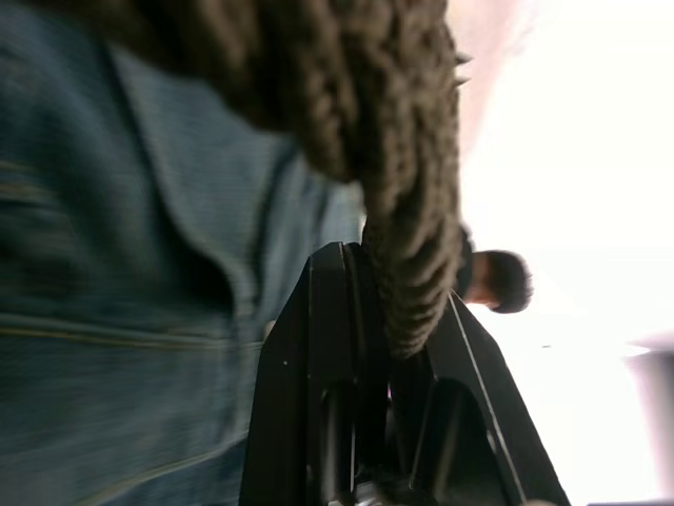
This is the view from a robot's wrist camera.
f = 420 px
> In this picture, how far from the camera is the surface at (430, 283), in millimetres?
55
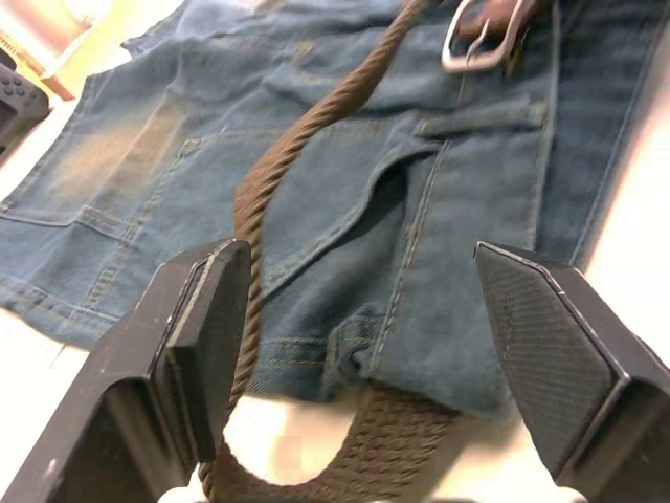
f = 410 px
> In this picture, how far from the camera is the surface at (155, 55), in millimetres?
417
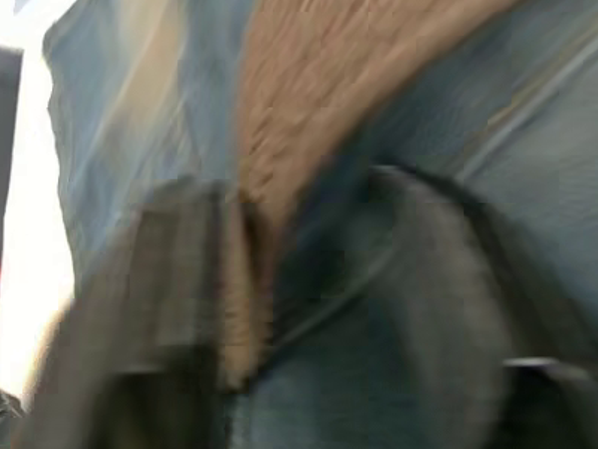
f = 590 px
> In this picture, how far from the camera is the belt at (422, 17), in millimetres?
82
